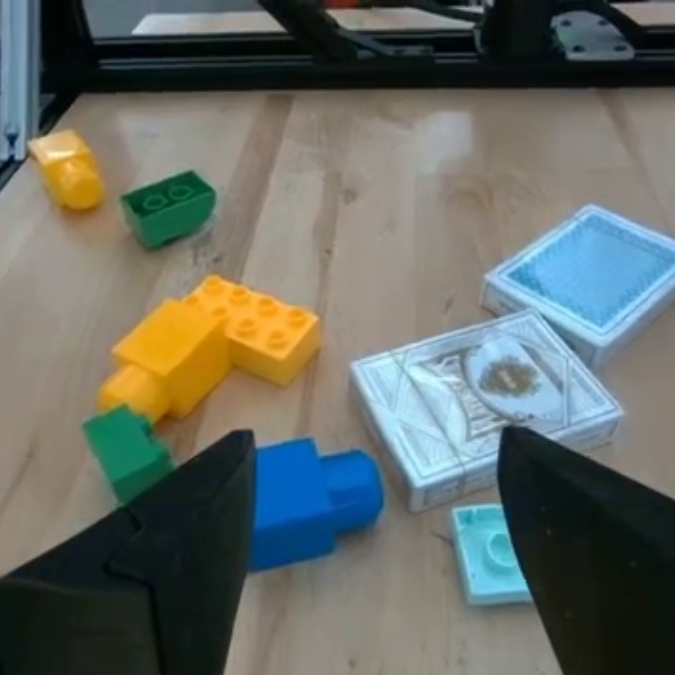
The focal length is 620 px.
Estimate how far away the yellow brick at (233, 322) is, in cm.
28.7
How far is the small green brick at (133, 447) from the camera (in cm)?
21.0
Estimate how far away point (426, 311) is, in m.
0.309
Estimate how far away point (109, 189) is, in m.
0.405
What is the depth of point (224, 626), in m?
0.084
